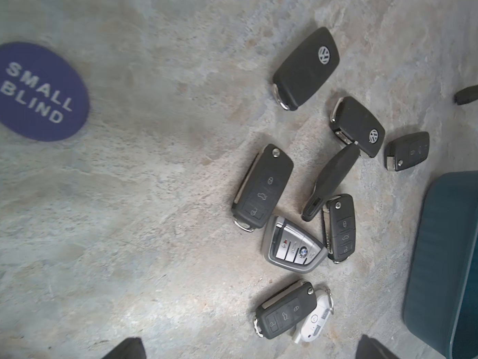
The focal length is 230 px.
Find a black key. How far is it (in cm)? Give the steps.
Position in the image: (309, 66)
Opposite edges: (277, 100), (333, 40)
Span in the image = √((333 - 277)² + (100 - 40)²) = 82 px
True span ≈ 6.7 cm
Distance = focal length × true span / span in the image = 230 × 6.7 / 82 = 18.8 cm
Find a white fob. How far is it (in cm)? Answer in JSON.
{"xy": [309, 327], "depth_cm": 24.0}
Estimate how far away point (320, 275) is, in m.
0.250
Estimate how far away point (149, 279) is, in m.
0.173
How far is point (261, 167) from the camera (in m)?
0.181
